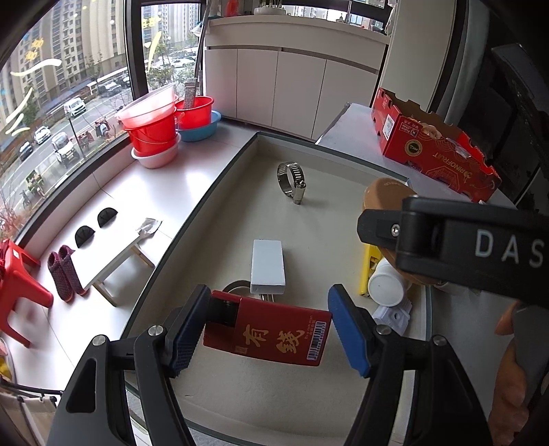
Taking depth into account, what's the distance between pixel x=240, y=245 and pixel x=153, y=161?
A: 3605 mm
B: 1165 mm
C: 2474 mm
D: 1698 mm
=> B
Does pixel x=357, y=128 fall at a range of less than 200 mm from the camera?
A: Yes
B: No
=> B
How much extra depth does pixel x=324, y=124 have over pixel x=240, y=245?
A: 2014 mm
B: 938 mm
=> B
